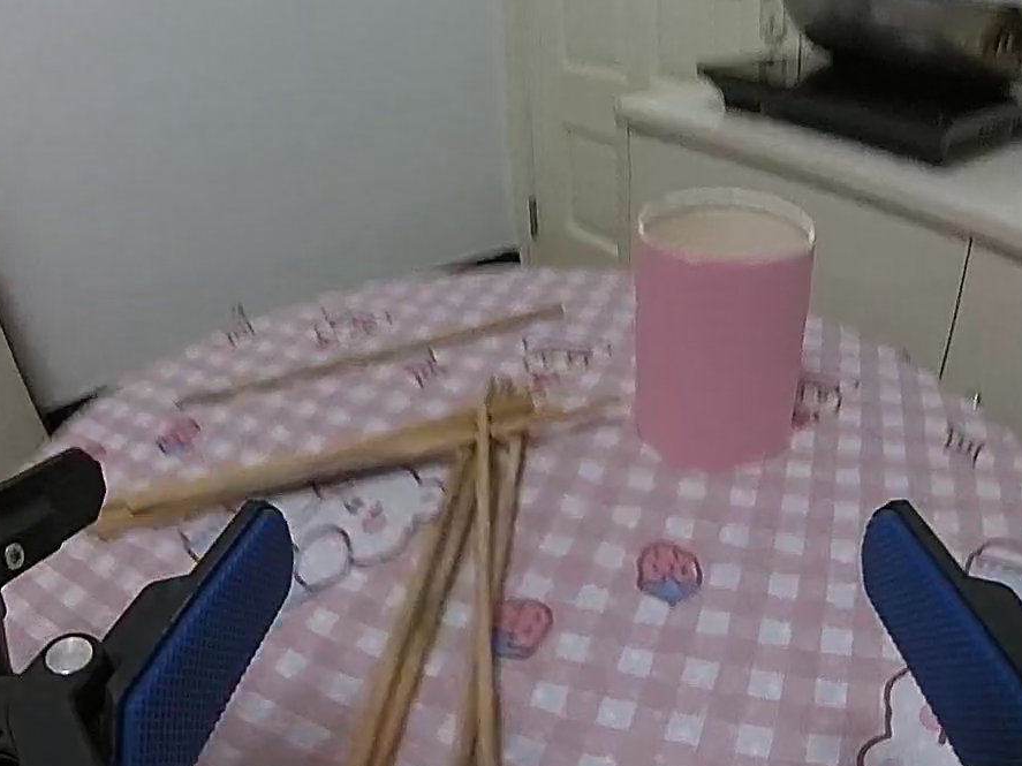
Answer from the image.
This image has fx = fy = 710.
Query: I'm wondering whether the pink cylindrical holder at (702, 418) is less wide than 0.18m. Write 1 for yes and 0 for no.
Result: 1
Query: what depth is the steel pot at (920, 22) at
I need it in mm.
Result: The steel pot at (920, 22) has a depth from the camera of 537mm.
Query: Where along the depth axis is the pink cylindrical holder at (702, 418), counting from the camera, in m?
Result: Seen from the camera, the pink cylindrical holder at (702, 418) lies at a depth of 0.317m.
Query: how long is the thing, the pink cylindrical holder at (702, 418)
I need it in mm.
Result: The length of the pink cylindrical holder at (702, 418) is about 134mm.
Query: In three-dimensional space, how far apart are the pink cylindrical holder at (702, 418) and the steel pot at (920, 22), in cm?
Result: The actual distance between the pink cylindrical holder at (702, 418) and the steel pot at (920, 22) is close to 44.6cm.
